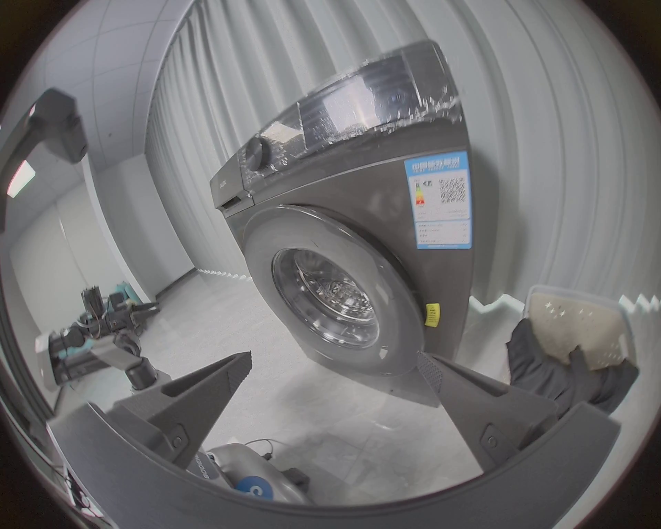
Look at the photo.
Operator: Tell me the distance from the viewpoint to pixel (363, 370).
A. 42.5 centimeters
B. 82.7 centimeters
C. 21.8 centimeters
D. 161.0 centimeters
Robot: A
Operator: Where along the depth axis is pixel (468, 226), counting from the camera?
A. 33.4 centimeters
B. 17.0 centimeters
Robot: B
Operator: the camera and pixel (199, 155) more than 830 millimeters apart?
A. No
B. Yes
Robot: B
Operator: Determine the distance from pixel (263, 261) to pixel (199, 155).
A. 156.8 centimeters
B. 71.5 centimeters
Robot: A
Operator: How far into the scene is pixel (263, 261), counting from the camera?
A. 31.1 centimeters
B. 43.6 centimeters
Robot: B
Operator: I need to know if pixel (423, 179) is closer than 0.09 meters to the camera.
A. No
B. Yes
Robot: A
